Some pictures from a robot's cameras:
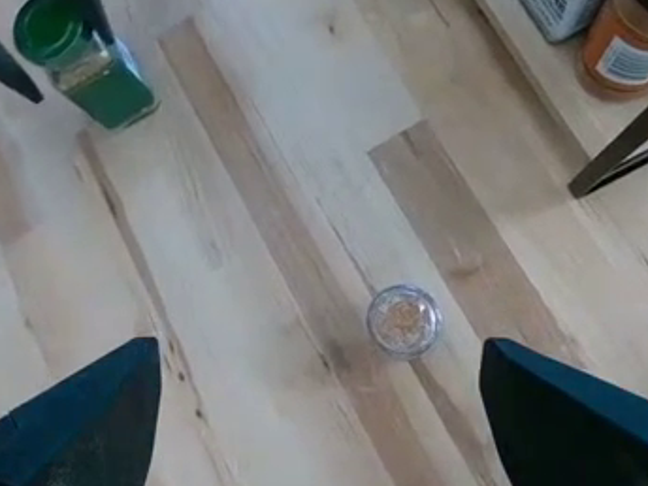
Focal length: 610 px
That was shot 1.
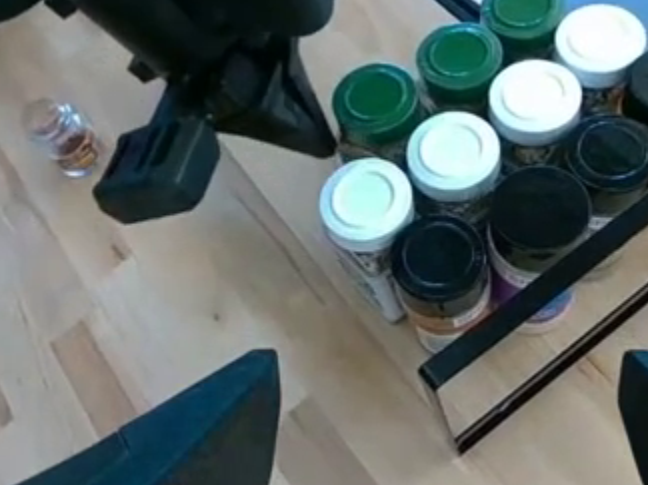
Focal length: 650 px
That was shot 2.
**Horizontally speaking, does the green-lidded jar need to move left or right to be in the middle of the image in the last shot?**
Left

